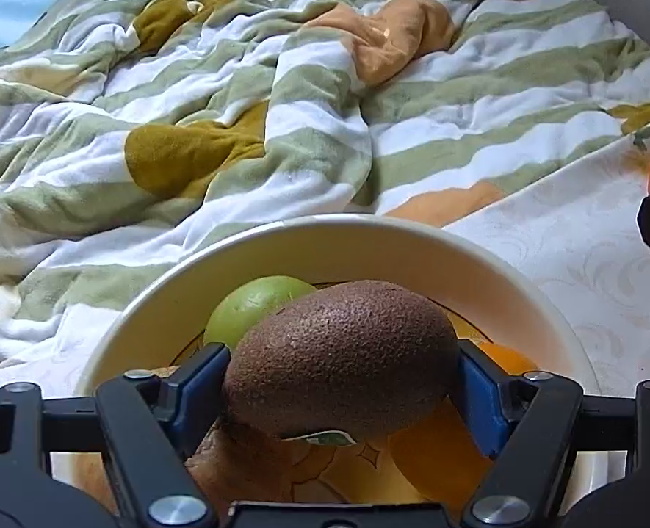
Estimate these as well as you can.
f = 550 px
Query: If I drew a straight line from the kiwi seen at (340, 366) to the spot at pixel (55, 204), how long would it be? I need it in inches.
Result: Straight line: 21.7 inches.
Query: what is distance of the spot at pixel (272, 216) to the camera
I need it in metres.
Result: It's 0.457 metres away.
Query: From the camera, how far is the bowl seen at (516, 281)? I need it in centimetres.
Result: It's about 20.5 centimetres away.
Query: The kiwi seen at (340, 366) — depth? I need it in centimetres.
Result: It's roughly 11.8 centimetres from the lens.
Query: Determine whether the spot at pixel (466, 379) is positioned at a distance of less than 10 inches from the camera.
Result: Yes
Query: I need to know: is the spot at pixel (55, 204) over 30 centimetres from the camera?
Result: Yes
